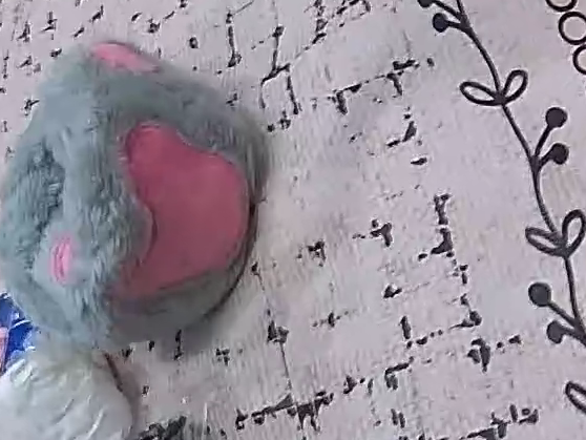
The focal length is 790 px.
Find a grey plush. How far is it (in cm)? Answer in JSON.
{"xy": [38, 209], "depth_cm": 23.3}
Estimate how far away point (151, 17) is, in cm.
31.0
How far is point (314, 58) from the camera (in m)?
0.230
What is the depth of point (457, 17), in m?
0.205
